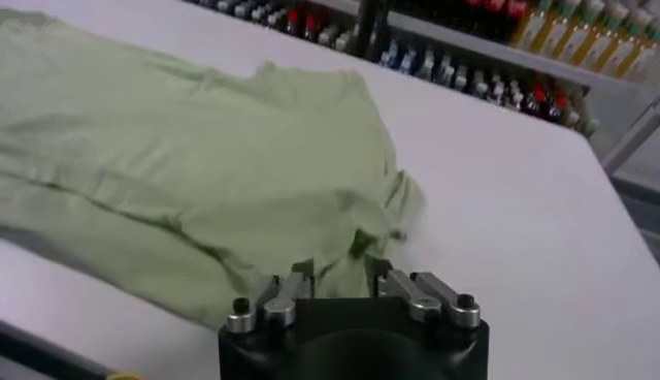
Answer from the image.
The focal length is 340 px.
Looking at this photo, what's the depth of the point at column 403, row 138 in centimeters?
46.5
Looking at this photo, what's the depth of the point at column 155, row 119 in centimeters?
38.3
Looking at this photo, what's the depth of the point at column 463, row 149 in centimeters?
47.8
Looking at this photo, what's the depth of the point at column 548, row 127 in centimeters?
58.8
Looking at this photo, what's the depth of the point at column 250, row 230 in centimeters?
30.1
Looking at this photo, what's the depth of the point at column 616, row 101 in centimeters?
146.0
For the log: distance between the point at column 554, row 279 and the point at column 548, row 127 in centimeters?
35.5
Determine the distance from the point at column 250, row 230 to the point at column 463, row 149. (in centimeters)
32.5
